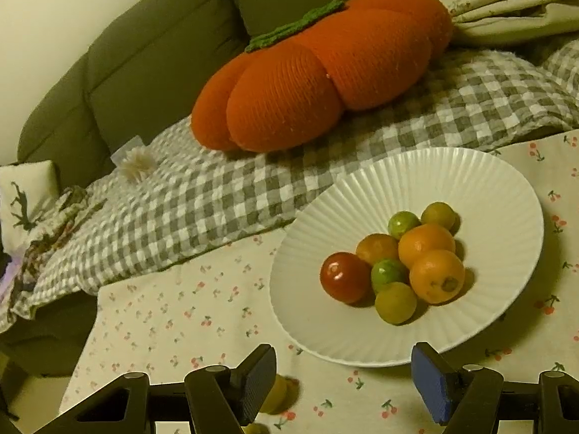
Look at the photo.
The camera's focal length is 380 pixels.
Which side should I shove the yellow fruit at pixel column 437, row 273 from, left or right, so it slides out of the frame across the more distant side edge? right
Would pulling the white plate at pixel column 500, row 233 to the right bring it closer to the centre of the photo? no
